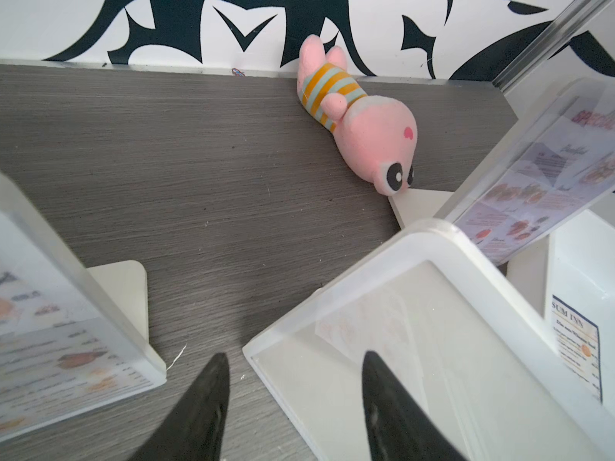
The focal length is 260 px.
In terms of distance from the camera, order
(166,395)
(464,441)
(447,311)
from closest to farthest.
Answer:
1. (447,311)
2. (464,441)
3. (166,395)

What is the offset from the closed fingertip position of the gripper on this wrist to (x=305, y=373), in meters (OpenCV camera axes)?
(0.004, 0.047, 0.088)

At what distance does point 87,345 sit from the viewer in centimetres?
12.1

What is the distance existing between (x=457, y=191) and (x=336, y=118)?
156 mm

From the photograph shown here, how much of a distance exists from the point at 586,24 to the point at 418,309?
73.5 cm

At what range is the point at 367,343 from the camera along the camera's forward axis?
0.132 meters

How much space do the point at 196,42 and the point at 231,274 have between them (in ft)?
1.022

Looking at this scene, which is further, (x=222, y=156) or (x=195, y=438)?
(x=222, y=156)

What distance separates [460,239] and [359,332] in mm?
66

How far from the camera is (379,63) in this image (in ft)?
1.563

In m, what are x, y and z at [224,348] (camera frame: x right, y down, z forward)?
(-0.078, 0.102, 0.238)

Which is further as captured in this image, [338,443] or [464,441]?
[338,443]

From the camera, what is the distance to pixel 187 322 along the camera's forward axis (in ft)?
0.774

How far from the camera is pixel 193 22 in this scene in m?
0.323

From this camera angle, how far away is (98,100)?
286mm

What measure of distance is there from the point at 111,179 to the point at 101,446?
222mm

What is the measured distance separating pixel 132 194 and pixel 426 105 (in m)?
0.493

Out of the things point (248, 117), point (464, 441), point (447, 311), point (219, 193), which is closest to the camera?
point (447, 311)

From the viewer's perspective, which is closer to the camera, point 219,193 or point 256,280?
point 256,280

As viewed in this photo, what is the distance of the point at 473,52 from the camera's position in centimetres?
52.9

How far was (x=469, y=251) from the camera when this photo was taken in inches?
3.45

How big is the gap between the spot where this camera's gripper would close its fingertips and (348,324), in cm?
4.5

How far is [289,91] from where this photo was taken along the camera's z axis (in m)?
0.386

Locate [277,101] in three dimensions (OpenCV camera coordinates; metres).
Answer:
(-0.045, -0.177, 0.371)

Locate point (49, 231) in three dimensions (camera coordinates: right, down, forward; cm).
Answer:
(-8.1, 0.0, 7.6)

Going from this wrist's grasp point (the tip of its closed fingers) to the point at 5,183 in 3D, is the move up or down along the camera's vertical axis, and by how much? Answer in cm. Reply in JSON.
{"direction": "up", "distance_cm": 5.8}

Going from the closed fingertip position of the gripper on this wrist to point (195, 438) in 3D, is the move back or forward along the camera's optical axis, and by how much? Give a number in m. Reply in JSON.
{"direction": "back", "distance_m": 0.030}
